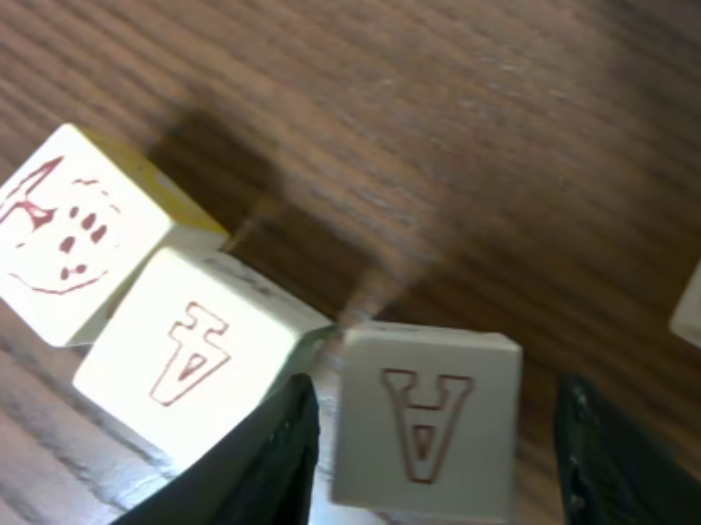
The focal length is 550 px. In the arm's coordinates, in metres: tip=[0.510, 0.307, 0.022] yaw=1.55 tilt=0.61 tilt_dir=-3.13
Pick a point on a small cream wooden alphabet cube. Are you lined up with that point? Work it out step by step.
Small cream wooden alphabet cube: at (428, 378)
Where the gripper would land if it went straight down: (424, 420)
Error right in the picture ≈ 0.001 m
Error up in the picture ≈ 0.007 m
Picture right, in the arm's axes = (cos(yaw), sin(yaw)) = (cos(1.55), sin(1.55)) = (0.021, 1.000)
Picture up, in the arm's axes = (-sin(yaw), cos(yaw)) = (-1.000, 0.021)
Move = error right × picture right + error up × picture up = 0.001 × (0.021, 1.000) + 0.007 × (-1.000, 0.021) = (-0.007, 0.001) m
Target = tip + move = (0.510, 0.307) + (-0.007, 0.001) = (0.503, 0.308) m
Length of the move = √((-0.007)² + 0.001²) = 0.007 m
Lined up (within 0.02 m)? 0.007 < 0.02, so yes
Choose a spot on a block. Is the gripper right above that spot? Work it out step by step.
Block: at (56, 240)
Where the gripper would land if it went straight down: (424, 420)
Error right in the picture ≈ -0.066 m
Error up in the picture ≈ 0.031 m
Picture right, in the arm's axes = (cos(yaw), sin(yaw)) = (cos(1.55), sin(1.55)) = (0.021, 1.000)
Picture up, in the arm's axes = (-sin(yaw), cos(yaw)) = (-1.000, 0.021)
Move = error right × picture right + error up × picture up = -0.066 × (0.021, 1.000) + 0.031 × (-1.000, 0.021) = (-0.032, -0.065) m
Target = tip + move = (0.510, 0.307) + (-0.032, -0.065) = (0.478, 0.242) m
Length of the move = √((-0.032)² + (-0.065)²) = 0.072 m
Lined up (within 0.02 m)? 0.072 ≥ 0.02, so no
